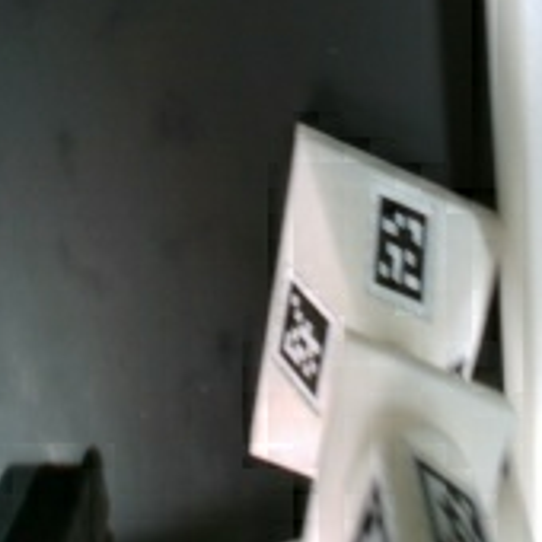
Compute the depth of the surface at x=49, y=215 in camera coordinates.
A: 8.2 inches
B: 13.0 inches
A
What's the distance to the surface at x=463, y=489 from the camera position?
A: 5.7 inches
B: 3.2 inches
A
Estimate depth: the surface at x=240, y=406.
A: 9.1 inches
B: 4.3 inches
A
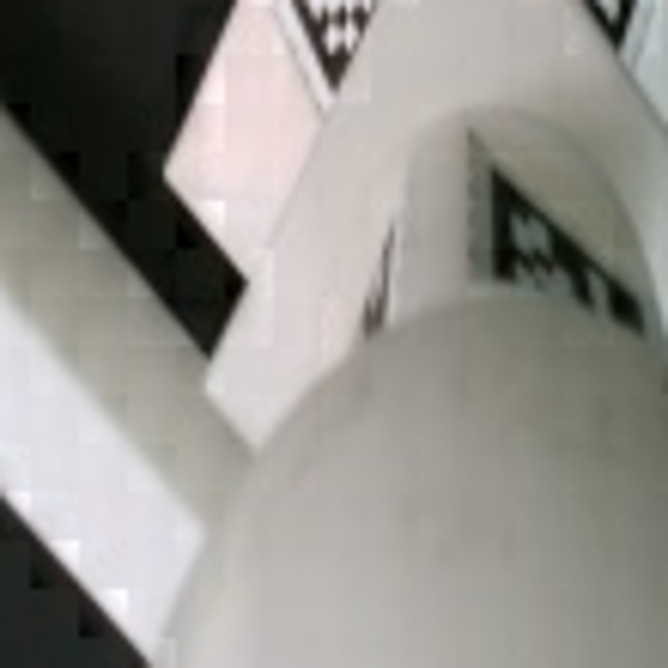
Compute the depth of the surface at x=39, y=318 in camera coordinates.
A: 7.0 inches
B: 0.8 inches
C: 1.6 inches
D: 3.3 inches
A
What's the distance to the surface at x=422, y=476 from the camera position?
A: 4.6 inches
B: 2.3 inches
B
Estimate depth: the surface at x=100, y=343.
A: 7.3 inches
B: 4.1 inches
A
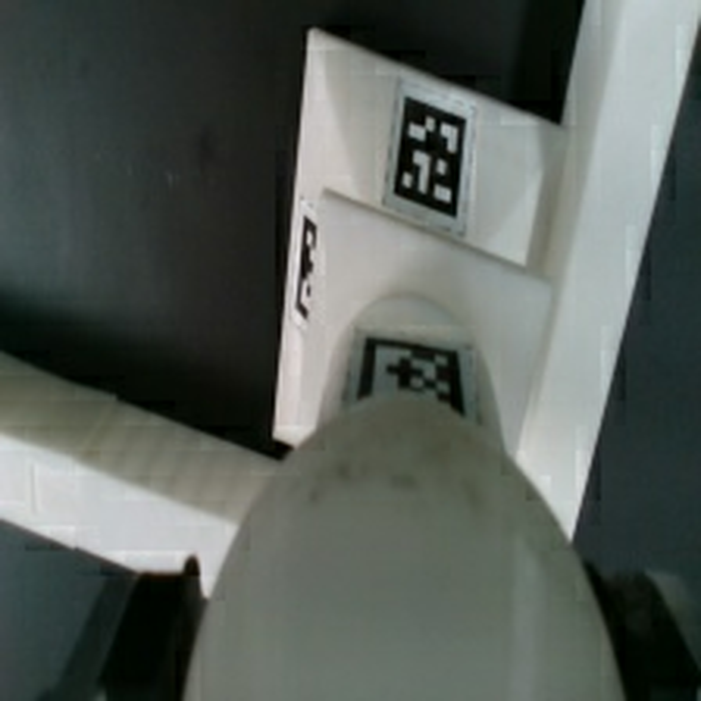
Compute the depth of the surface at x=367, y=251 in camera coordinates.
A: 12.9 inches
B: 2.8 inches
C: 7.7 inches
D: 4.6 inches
D
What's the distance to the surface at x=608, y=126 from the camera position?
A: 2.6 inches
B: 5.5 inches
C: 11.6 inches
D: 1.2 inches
B
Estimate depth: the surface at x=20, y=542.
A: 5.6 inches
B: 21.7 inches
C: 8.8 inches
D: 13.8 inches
C
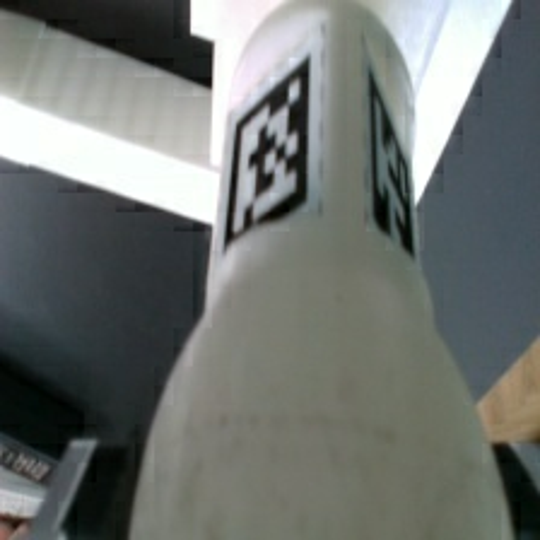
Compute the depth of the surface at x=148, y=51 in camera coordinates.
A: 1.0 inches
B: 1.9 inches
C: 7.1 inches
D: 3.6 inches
C
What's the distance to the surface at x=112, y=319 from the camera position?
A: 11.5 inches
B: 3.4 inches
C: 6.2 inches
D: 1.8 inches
A
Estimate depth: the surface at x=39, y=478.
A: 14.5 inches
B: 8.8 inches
A
